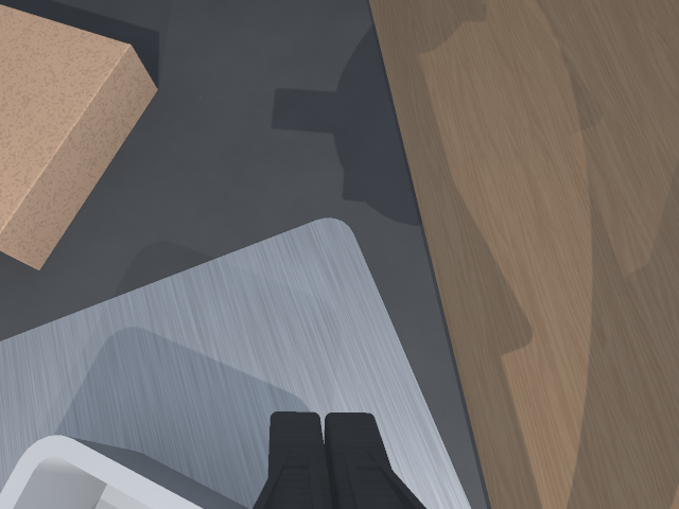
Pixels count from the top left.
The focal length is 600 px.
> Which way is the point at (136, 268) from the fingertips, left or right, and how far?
left by 88 millimeters
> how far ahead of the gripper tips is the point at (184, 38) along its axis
about 284 millimeters
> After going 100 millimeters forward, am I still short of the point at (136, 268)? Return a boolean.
true
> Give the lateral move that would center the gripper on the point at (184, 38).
left by 71 millimeters
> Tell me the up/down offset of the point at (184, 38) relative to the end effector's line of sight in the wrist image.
up by 130 millimeters
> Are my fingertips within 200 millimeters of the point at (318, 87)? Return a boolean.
false
